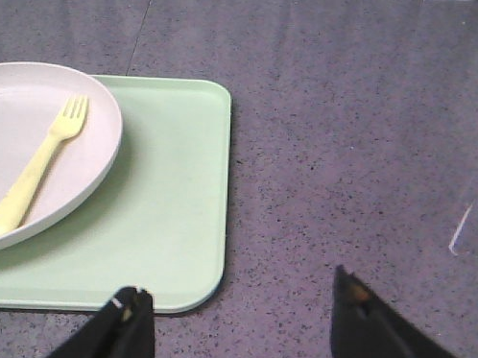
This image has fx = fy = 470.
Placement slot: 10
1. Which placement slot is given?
The placement slot is 10.
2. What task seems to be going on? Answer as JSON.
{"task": "handling tableware, possibly moving a yellow fork on or off a plate"}
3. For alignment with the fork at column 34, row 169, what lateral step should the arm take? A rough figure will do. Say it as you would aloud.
left one hundred sixty-six millimetres
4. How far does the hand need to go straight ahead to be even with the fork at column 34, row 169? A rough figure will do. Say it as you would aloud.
two hundred seventy-one millimetres
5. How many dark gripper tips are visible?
Two gripper tips
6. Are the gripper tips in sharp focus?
No, the gripper tips look blurry.
